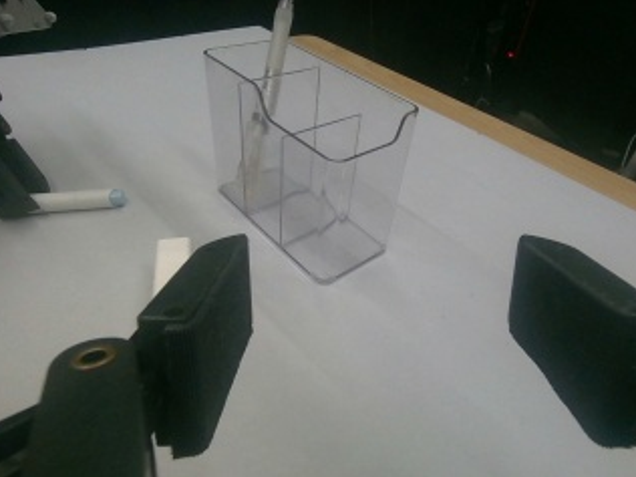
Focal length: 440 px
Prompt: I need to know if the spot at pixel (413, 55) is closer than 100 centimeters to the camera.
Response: no

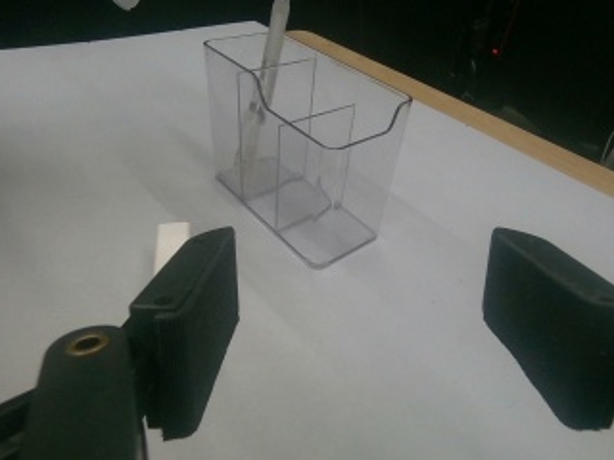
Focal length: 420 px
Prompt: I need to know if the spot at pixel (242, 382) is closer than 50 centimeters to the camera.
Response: yes

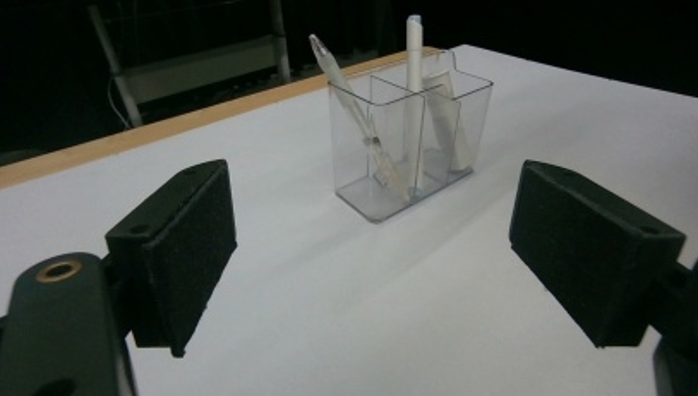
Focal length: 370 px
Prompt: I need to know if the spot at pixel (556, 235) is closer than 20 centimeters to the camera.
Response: yes

